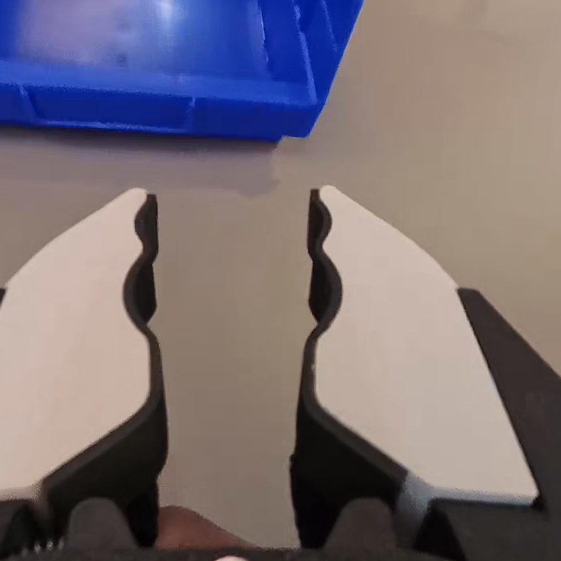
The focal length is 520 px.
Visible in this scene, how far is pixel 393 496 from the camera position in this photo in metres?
0.068

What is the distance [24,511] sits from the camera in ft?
0.201

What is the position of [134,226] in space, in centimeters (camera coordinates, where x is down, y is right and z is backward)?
(-1.2, -3.1, -10.7)

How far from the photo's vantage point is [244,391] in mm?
227

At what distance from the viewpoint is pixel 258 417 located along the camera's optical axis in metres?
0.224

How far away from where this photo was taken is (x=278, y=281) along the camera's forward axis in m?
0.255

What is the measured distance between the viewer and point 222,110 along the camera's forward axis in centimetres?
24.6

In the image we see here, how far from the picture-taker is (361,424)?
7.2 centimetres

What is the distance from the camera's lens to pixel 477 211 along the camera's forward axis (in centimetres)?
30.5

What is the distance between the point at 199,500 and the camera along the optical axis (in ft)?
0.674
